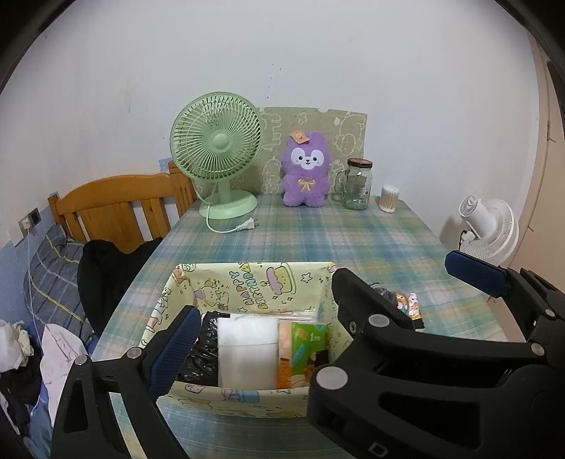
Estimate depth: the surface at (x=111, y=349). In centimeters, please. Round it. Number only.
23
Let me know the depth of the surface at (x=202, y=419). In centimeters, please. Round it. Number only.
17
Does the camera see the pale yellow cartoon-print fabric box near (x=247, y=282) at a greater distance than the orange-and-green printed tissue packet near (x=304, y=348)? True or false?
True.
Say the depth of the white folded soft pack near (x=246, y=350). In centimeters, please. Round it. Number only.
20
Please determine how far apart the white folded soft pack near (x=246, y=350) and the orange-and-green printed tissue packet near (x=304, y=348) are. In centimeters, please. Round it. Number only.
6
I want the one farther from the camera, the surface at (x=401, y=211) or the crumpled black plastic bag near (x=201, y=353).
surface at (x=401, y=211)
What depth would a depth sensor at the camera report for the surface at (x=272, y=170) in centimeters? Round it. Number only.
66
